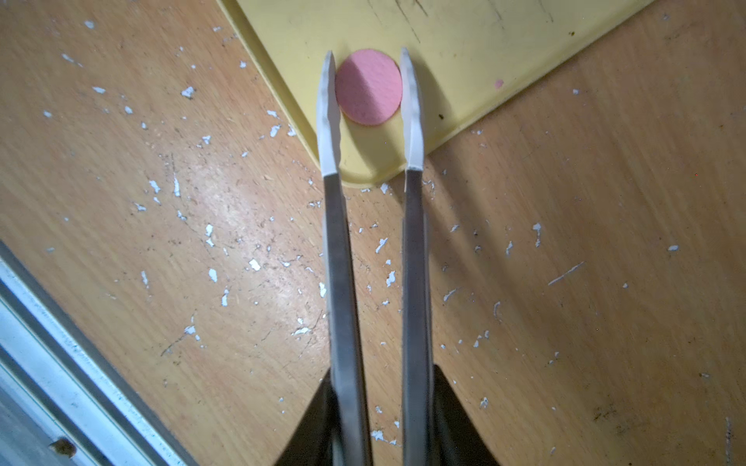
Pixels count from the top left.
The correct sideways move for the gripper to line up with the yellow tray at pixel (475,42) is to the right.
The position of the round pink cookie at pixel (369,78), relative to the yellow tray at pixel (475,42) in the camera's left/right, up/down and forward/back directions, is 69 mm left, 26 mm down and 8 mm back.
